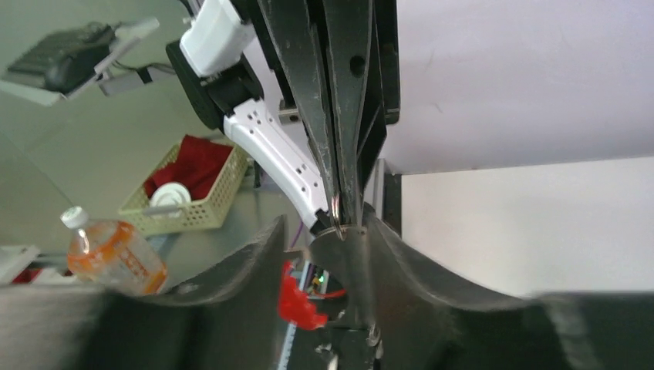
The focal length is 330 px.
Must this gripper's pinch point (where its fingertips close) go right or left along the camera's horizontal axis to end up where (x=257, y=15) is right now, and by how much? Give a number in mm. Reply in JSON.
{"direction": "left", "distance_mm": 34}

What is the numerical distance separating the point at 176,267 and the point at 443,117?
60.9 cm

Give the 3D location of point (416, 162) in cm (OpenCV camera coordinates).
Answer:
(19.7, -5.2, 76.0)

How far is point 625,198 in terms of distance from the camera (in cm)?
53.5

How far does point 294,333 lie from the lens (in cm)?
47.9

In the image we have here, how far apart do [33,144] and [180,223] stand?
42.77 inches

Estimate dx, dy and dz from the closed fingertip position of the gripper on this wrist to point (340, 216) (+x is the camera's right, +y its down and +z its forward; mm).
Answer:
(7, -2, 9)

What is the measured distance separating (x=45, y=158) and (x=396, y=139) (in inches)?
55.98

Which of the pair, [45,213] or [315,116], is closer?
[315,116]

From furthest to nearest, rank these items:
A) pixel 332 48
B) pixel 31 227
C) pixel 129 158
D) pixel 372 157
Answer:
pixel 31 227, pixel 129 158, pixel 372 157, pixel 332 48

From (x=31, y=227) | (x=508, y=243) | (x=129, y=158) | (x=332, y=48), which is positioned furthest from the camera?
(x=31, y=227)

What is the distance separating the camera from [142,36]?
49.2 centimetres

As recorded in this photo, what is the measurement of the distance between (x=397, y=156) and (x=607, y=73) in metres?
0.400

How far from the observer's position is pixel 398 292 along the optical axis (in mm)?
93

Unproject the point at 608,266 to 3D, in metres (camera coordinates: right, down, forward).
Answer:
(0.385, 0.112, 0.455)

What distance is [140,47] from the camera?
66.0 cm

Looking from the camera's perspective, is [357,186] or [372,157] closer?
[357,186]

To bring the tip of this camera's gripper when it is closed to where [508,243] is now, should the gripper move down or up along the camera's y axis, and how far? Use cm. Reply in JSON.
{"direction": "down", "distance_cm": 7.6}

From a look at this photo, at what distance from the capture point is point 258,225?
68.4cm

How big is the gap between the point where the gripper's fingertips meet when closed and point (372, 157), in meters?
0.062

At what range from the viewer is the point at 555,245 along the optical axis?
0.499m

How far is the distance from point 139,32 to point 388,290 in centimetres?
56.6

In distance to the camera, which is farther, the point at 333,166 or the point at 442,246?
the point at 442,246

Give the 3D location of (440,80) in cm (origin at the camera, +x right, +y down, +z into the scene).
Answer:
(21.2, -20.0, 63.3)

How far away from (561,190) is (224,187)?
0.653 metres

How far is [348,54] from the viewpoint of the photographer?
0.149 meters

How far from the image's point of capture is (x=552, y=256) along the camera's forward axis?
48.6cm
